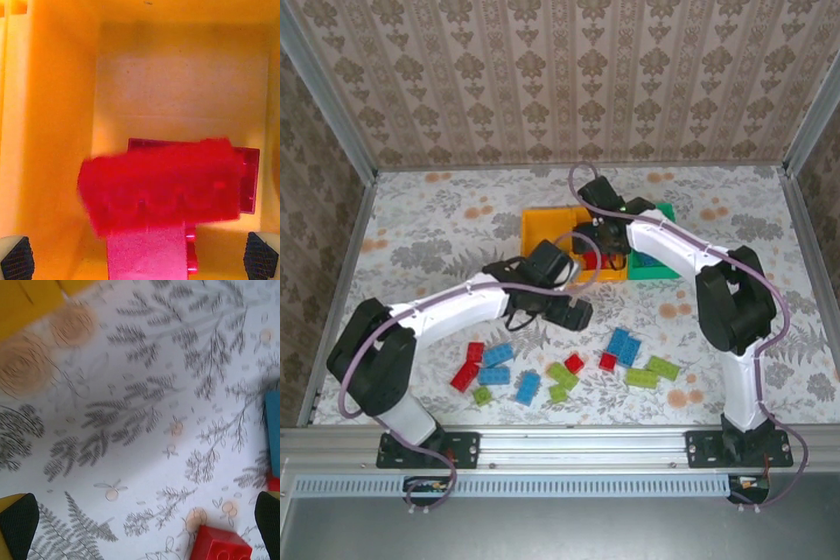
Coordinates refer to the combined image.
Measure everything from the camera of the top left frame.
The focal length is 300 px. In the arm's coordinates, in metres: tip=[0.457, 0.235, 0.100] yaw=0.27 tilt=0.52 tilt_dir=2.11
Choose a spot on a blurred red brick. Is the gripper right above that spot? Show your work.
Blurred red brick: pixel (160, 192)
Going straight down, the gripper lands at: (148, 225)
Offset right in the image ≈ 0.006 m
Offset up in the image ≈ 0.014 m
Image right, in the arm's axes = (cos(yaw), sin(yaw)) = (cos(0.27), sin(0.27)) = (0.964, 0.267)
Image up, in the arm's axes = (-sin(yaw), cos(yaw)) = (-0.267, 0.964)
Move = offset right × image right + offset up × image up = 0.006 × (0.964, 0.267) + 0.014 × (-0.267, 0.964) = (0.002, 0.015) m
Target = tip + move = (0.457, 0.235) + (0.002, 0.015) = (0.459, 0.250) m
Length of the move = √(0.002² + 0.015²) = 0.015 m
Lined up (within 0.02 m)? 0.015 < 0.02, so yes
